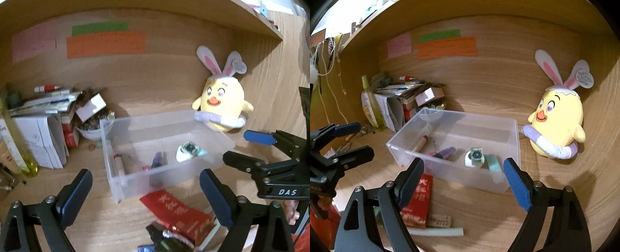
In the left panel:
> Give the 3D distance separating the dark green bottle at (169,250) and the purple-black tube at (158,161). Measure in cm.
Straight line: 18 cm.
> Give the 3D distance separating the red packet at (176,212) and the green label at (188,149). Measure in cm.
Straight line: 14 cm.
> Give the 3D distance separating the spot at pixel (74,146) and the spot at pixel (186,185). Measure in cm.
Straight line: 27 cm.
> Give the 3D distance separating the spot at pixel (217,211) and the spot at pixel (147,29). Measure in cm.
Straight line: 40 cm.
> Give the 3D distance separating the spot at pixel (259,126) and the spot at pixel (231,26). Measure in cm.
Straight line: 34 cm.
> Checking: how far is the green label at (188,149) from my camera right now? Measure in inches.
Its depth is about 11 in.
